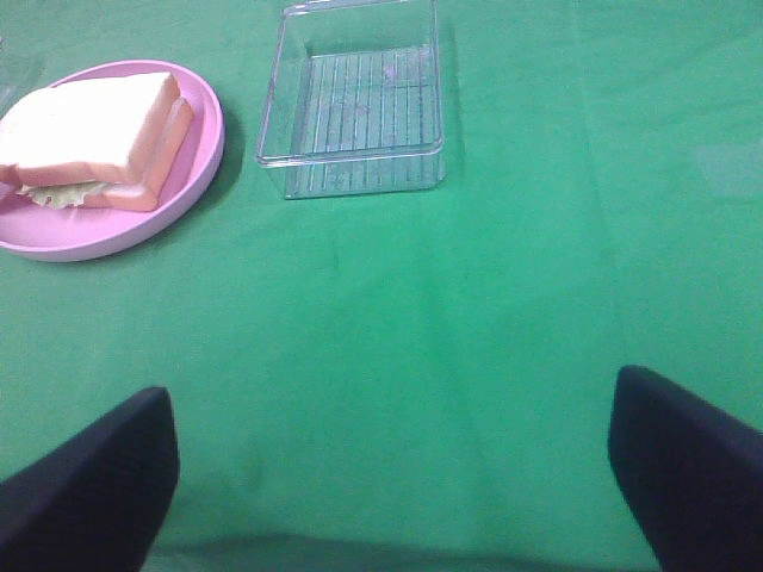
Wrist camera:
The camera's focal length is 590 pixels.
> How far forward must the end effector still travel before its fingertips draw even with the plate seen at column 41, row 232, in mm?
around 331 millimeters
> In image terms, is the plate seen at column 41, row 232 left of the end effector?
yes
